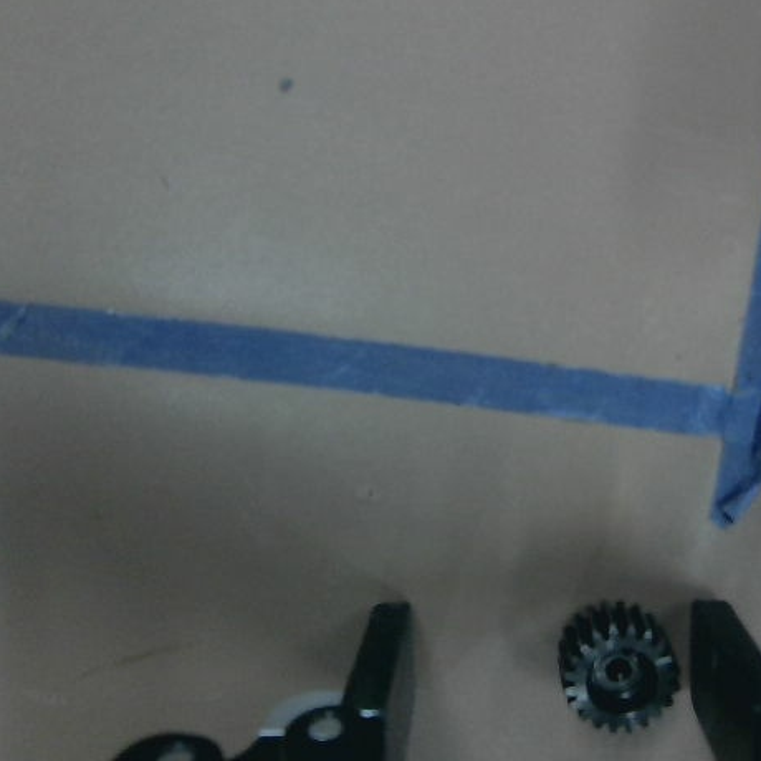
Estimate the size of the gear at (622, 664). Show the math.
Physical size: about 2.2 cm
Endpoints: (562, 685), (670, 649)
Apparent size = sqrt((670 - 562)^2 + (685 - 649)^2) = 114 px
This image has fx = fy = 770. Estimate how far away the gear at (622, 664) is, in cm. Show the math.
Depth = focal length * physical size / apparent size = 770 * 2.2 / 114 = 14.9 cm
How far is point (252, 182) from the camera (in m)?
0.14
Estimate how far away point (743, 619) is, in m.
0.15
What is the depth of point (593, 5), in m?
0.13
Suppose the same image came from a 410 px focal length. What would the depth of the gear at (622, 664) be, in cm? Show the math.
Depth = focal length * physical size / apparent size = 410 * 2.2 / 114 = 7.9 cm
